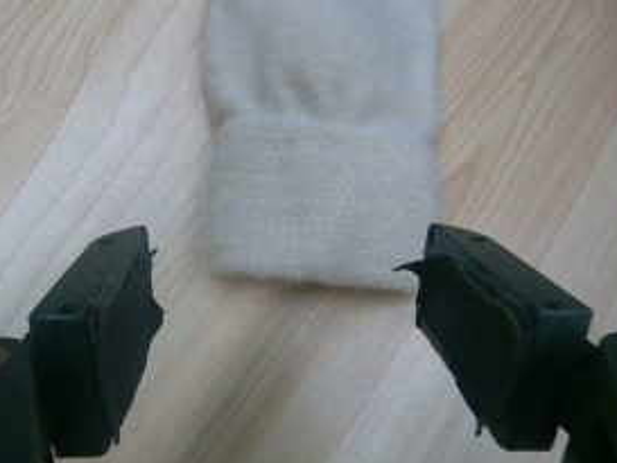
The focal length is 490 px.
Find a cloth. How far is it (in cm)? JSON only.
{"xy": [319, 64], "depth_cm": 17.4}
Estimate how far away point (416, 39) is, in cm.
18.9
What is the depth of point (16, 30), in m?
0.181
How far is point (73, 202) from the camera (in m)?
0.162
